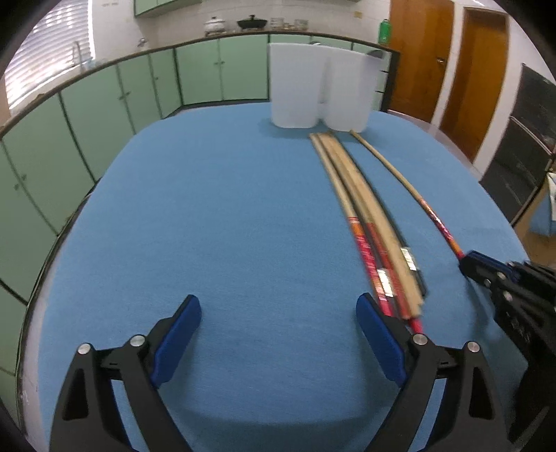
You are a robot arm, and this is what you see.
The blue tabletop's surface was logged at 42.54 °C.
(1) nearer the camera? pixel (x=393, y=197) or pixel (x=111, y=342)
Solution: pixel (x=111, y=342)
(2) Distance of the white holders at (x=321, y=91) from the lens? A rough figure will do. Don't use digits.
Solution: nine inches
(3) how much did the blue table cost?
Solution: The photo can't tell us what the table cost.
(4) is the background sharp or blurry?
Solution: Somewhat blurry
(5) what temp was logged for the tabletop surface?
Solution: It was logged at 42.54 °C.
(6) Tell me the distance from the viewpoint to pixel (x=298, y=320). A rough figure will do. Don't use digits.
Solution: five inches
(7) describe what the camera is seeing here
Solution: A blue-topped table with a bunch of thin, pencil-like sticks and two white containers on it, with dark gripper parts in the foreground and green cabinets behind.
